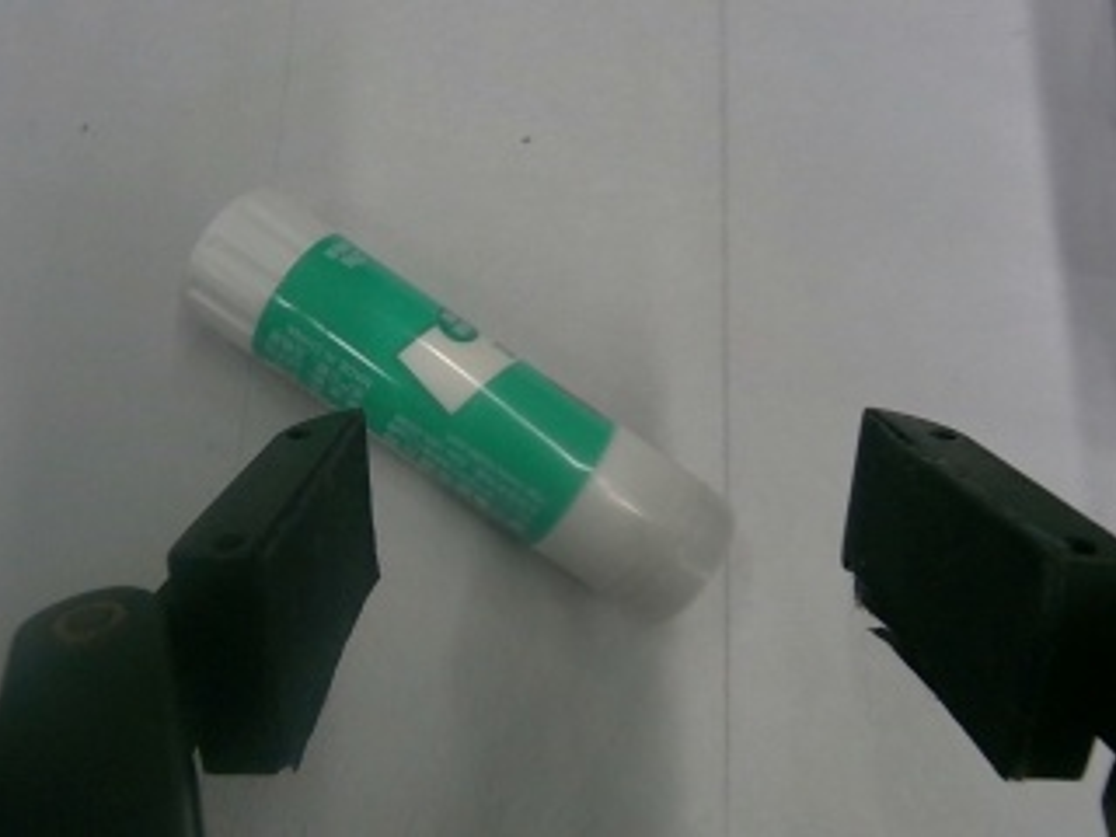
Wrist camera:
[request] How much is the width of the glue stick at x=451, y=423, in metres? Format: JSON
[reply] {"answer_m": 0.024}
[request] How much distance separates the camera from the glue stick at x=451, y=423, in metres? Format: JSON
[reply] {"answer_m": 0.119}
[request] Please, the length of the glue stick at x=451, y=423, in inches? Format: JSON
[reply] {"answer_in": 3.8}
